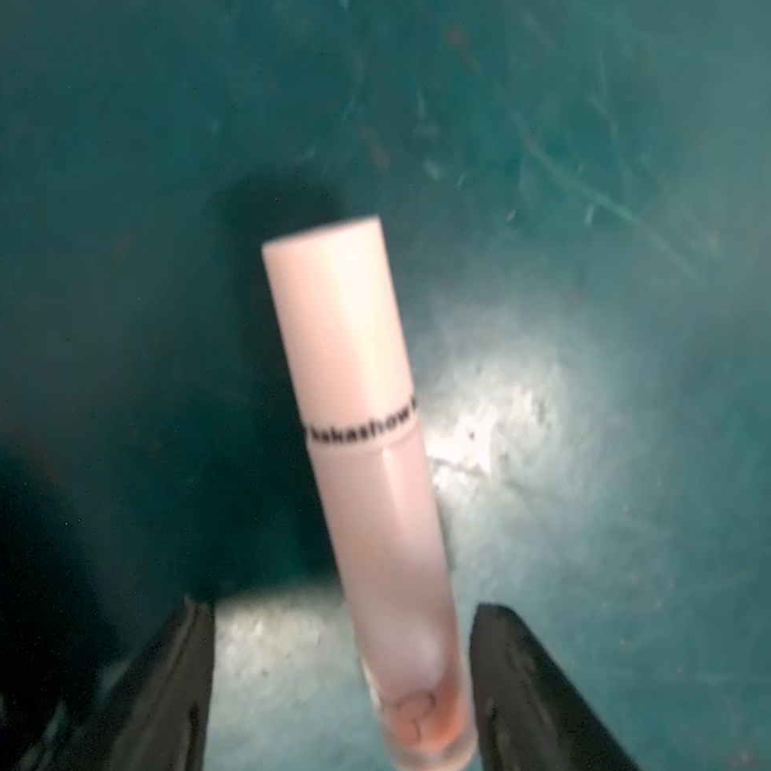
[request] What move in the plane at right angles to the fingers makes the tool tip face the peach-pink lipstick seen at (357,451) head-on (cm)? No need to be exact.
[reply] 0 cm right and 4 cm up in the tool frame.
